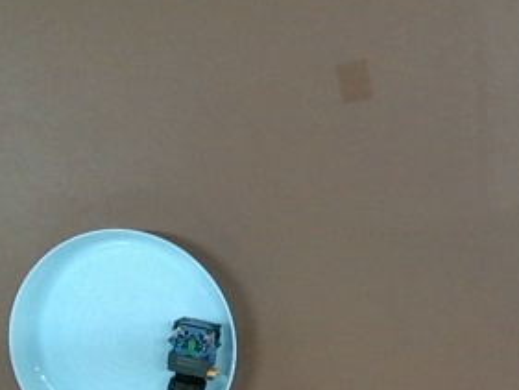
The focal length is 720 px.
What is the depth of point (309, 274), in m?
0.570
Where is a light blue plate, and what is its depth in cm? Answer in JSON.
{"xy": [95, 309], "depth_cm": 58.0}
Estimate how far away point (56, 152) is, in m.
0.570
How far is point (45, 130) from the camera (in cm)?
56.8
